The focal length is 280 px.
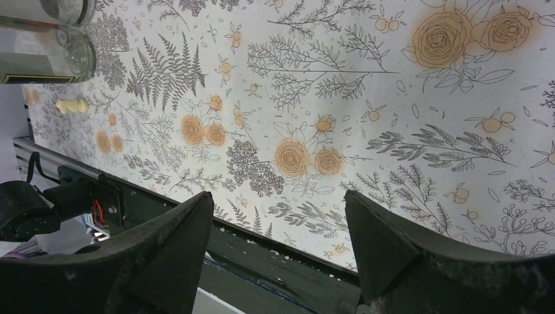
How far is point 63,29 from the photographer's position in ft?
1.383

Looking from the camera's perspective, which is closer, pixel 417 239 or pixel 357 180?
pixel 417 239

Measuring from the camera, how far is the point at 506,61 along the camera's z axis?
0.667ft

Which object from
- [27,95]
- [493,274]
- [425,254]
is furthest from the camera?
[27,95]

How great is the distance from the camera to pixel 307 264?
0.332 m

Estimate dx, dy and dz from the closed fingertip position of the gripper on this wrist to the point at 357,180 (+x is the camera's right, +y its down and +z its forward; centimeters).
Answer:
(7.7, 0.2, 13.0)

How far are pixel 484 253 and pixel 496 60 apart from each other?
20.2cm

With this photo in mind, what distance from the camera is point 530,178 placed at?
0.213 meters

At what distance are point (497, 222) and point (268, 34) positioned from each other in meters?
0.268

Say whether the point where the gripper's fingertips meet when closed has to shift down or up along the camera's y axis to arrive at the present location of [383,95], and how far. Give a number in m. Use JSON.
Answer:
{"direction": "up", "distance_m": 0.075}

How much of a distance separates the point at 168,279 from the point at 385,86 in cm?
22.6

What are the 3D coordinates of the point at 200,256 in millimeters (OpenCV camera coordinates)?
(-35, 43, 125)

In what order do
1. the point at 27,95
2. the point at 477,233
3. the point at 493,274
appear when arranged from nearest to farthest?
the point at 493,274
the point at 477,233
the point at 27,95

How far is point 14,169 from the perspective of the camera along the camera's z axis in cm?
68.5

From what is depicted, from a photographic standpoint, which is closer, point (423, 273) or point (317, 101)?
point (423, 273)

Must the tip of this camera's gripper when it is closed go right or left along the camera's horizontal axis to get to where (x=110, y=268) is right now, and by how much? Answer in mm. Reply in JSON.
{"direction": "left", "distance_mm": 36}

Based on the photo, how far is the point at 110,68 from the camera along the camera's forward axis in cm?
42.3

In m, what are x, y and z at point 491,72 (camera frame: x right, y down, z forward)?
(0.158, -0.066, 0.209)

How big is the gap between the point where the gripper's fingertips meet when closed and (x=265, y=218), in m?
0.205

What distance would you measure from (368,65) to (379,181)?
108 mm

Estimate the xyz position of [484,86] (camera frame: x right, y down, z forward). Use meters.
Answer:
(0.156, -0.056, 0.213)

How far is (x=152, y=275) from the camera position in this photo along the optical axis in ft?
0.262

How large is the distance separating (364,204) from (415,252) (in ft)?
0.151

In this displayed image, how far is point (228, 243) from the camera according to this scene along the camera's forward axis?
0.387 metres

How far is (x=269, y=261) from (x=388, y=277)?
11.34 inches

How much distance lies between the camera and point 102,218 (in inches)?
20.63
